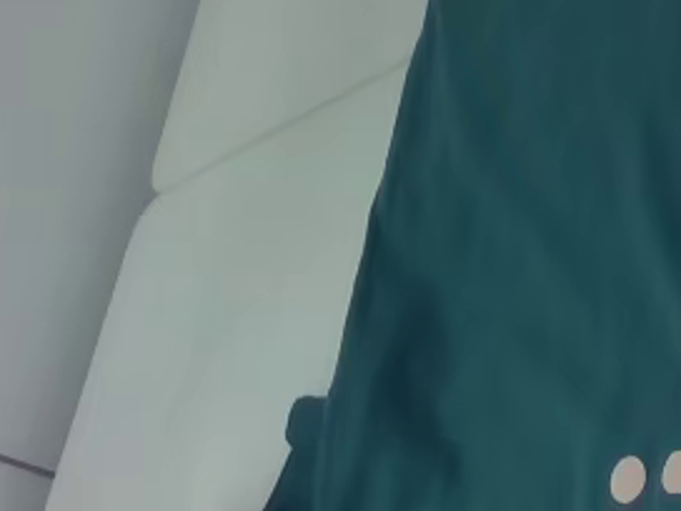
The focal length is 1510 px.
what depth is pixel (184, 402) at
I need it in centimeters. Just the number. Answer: 76.8
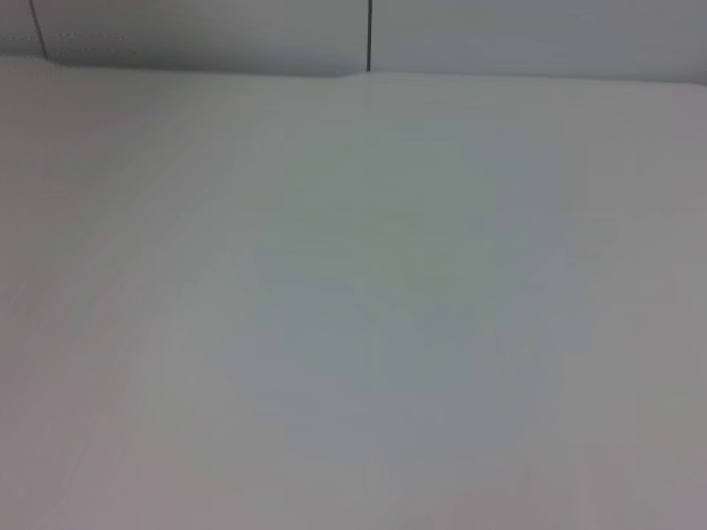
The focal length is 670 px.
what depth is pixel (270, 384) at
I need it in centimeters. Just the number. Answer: 43.0
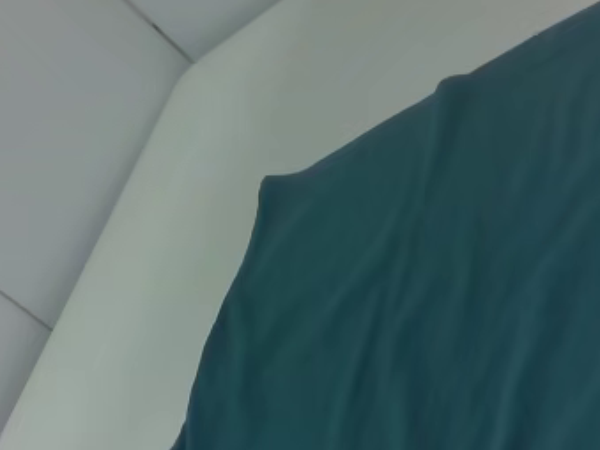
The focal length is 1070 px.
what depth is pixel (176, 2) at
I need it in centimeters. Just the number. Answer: 124.3
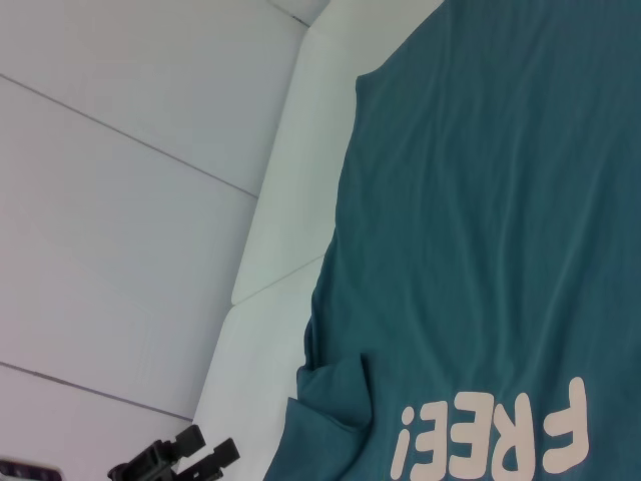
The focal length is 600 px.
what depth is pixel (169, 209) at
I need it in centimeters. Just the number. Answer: 100.3
